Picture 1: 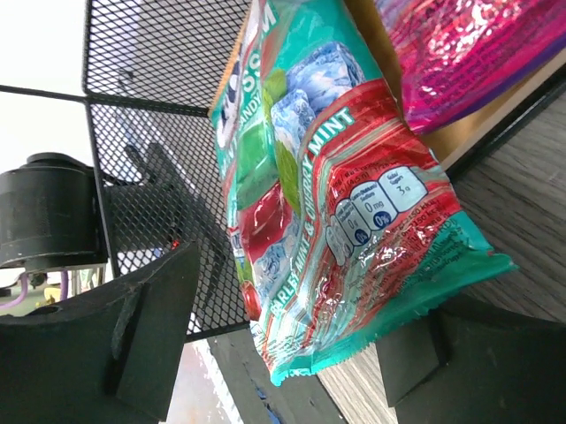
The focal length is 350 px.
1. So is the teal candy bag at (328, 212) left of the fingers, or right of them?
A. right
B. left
A
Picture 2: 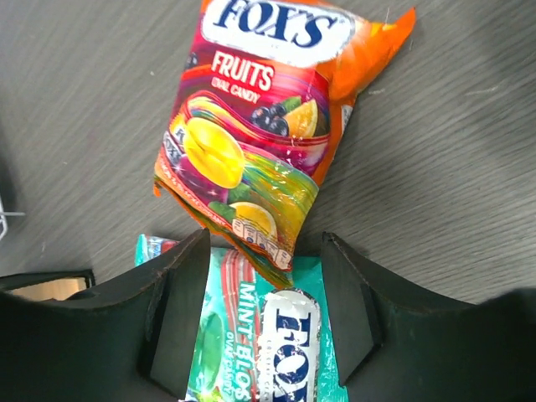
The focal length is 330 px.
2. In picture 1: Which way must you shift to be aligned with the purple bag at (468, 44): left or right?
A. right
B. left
A
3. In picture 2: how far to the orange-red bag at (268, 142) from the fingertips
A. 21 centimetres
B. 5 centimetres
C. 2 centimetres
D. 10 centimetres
B
